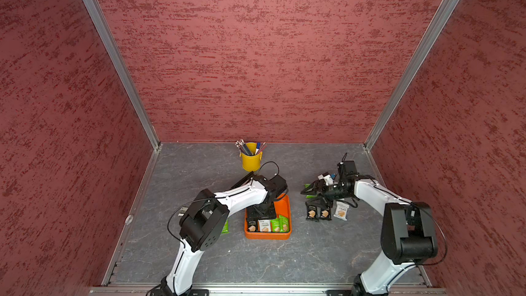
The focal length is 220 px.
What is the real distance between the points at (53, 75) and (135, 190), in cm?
57.9
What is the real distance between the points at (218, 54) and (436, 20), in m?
0.792
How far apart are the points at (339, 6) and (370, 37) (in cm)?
18.1
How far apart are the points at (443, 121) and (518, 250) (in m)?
0.435
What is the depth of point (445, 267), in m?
0.778
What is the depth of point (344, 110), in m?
1.102
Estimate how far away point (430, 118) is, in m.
0.850
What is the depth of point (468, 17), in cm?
70.3
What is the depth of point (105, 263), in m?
0.863
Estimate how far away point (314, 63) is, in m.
0.914
